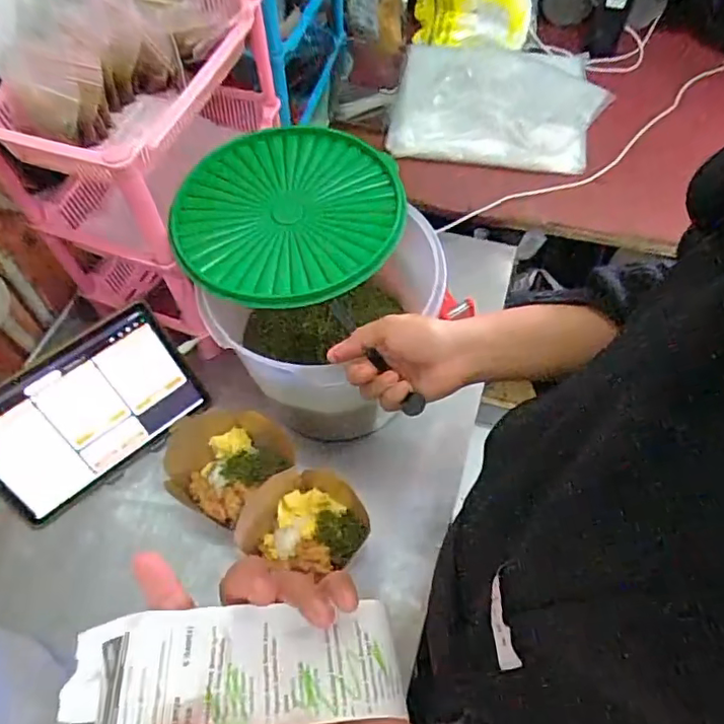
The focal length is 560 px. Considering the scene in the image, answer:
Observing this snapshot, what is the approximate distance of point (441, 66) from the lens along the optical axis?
1.01 metres

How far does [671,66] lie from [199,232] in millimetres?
1006

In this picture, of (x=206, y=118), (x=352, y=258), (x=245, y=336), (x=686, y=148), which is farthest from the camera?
(x=686, y=148)

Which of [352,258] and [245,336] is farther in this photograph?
[245,336]

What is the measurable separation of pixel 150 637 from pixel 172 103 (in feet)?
1.89

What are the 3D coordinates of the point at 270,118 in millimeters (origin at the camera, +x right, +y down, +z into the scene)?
(-126, -334, 774)

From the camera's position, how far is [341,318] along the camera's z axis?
2.456 ft

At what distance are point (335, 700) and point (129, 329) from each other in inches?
21.22

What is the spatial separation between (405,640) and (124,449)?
0.41 m

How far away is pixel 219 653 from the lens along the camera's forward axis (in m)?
0.26

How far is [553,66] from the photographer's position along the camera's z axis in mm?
1004

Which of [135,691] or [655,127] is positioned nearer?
[135,691]

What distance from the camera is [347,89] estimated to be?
3.176 ft

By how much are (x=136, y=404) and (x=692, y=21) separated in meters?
1.28

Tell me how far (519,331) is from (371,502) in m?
0.31

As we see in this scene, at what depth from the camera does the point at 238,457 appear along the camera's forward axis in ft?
2.24

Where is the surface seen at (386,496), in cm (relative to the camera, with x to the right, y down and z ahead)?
(3.0, 16.0, 67.3)

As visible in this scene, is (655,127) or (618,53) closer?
(655,127)

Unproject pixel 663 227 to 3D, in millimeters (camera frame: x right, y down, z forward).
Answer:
(508, -226, 951)

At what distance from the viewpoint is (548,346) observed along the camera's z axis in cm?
44.3

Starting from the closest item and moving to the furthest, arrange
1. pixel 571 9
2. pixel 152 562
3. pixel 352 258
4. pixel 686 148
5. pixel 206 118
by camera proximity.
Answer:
pixel 152 562
pixel 352 258
pixel 206 118
pixel 686 148
pixel 571 9

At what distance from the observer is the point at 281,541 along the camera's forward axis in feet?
2.08

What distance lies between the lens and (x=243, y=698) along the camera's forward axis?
0.26 metres
